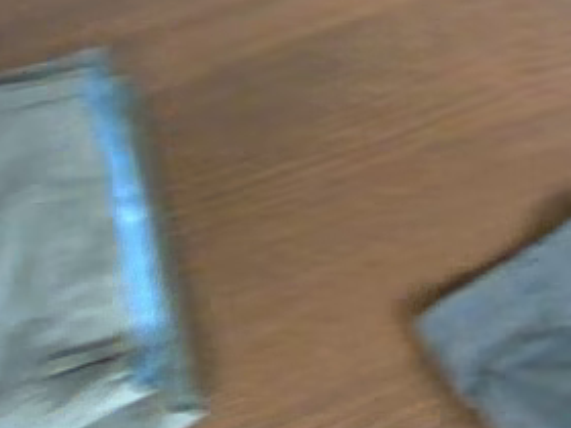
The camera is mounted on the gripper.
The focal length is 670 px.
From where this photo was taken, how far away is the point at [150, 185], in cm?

44.7 cm

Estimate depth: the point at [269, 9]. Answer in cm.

47.3 cm

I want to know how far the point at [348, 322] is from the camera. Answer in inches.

16.0 in

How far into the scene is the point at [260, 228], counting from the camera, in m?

0.430 m

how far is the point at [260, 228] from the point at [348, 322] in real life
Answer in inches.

3.3 in

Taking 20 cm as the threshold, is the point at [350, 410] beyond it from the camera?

yes

